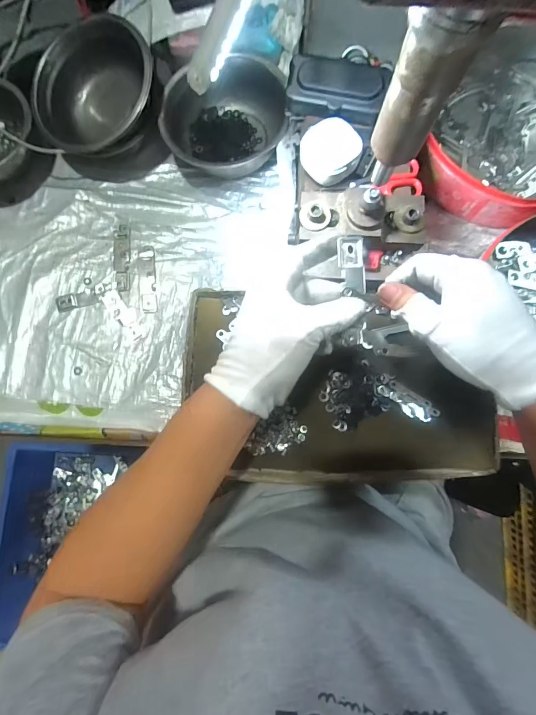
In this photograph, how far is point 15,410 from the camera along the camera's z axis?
1.417 ft

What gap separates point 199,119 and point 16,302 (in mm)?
347

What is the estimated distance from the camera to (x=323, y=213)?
0.343 meters

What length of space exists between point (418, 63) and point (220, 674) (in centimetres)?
33.5

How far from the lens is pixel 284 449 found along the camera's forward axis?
357 millimetres

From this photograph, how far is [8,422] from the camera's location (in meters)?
0.425

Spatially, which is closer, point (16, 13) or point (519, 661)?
point (519, 661)

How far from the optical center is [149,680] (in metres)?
0.206

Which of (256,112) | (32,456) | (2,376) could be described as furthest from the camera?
(32,456)

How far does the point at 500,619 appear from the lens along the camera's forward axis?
0.767ft

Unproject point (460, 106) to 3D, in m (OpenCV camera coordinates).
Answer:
(0.269, -0.351, 0.506)

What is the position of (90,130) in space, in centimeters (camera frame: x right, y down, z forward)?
(-23.8, -30.3, 48.3)

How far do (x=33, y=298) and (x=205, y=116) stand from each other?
0.339 metres

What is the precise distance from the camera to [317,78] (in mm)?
360

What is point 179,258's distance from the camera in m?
0.474

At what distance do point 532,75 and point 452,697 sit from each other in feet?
2.283

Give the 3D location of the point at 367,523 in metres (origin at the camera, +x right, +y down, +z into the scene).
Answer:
(0.093, 0.155, 0.338)

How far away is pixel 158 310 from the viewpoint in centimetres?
46.3

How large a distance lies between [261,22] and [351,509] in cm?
58.1

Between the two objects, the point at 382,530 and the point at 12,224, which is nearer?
the point at 382,530

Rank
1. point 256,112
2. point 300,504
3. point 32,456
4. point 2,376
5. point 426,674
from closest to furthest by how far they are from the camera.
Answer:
point 426,674
point 300,504
point 2,376
point 256,112
point 32,456

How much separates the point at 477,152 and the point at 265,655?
1.977 ft

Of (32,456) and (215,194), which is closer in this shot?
(215,194)
